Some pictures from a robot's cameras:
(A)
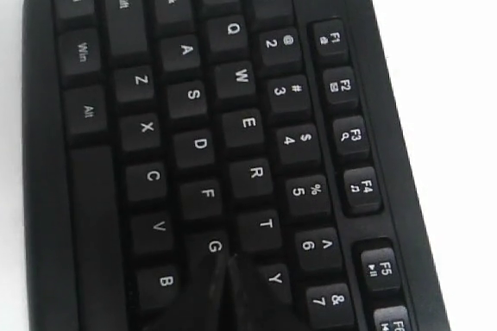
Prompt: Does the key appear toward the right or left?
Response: Right.

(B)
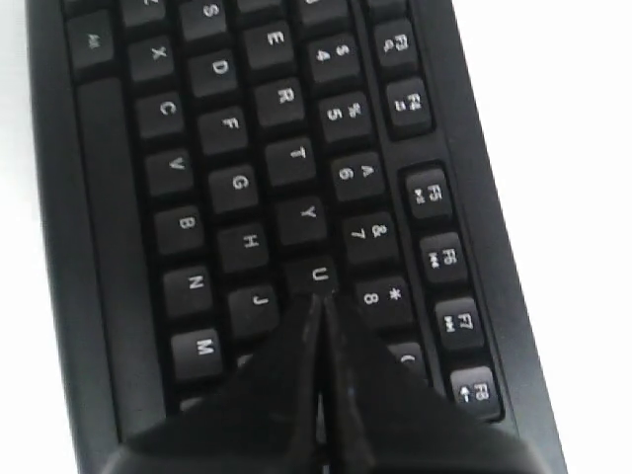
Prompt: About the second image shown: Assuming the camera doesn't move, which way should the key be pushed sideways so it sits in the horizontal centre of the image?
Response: Right.

